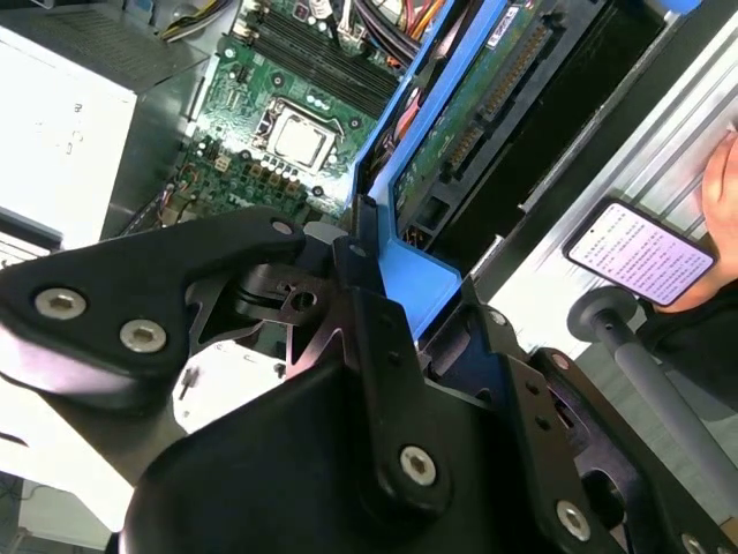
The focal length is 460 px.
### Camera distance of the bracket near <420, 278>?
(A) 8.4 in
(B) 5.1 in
B

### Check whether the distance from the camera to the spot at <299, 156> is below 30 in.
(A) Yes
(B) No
A

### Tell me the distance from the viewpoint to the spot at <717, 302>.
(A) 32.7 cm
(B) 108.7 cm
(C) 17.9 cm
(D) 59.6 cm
D

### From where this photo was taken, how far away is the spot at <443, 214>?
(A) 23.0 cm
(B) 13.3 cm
B

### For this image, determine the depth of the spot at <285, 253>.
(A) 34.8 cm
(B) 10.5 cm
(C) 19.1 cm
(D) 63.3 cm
B

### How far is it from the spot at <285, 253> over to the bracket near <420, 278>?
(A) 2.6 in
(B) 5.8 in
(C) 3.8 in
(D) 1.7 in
D

